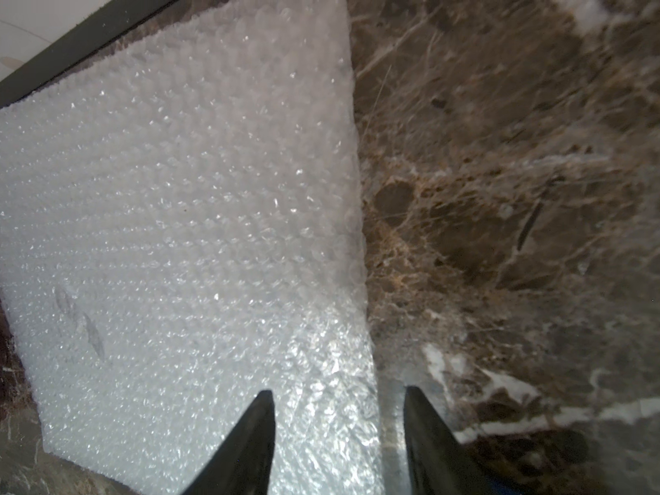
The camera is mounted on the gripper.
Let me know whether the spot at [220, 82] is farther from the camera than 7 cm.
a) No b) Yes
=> b) Yes
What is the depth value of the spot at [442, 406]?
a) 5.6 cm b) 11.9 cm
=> b) 11.9 cm
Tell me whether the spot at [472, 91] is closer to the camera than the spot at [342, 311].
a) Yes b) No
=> a) Yes
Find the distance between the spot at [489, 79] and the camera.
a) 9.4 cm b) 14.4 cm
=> a) 9.4 cm
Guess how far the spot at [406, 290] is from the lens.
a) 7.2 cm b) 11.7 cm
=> b) 11.7 cm
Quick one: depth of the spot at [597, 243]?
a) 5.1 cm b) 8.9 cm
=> b) 8.9 cm
